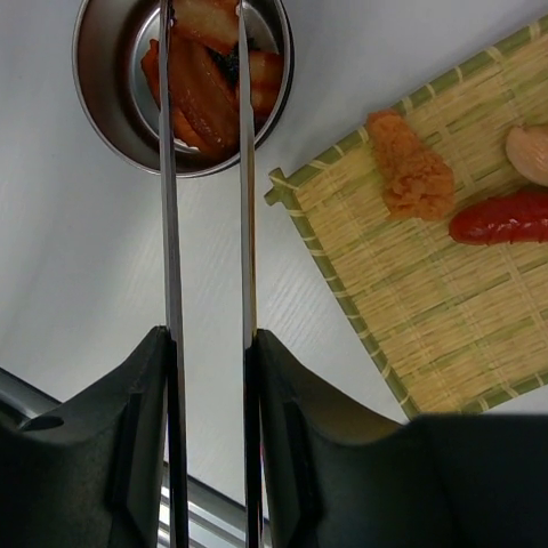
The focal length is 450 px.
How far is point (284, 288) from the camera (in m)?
0.322
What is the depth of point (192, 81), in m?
0.255
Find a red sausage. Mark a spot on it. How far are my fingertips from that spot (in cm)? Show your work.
Where the fingertips would meet: at (212, 337), depth ≈ 14.9 cm
Red sausage: at (524, 216), depth ≈ 25.1 cm
Ahead = object depth − fingertip depth = 25.1 − 14.9 = 10.2 cm
Right of the fingertips ≈ 17.5 cm
Down from the fingertips ≈ -5.5 cm
Distance = √(ahead² + right² + down²) = √(10.2² + 17.5² + (-5.5)²) = 21.0 cm
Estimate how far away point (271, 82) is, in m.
0.247
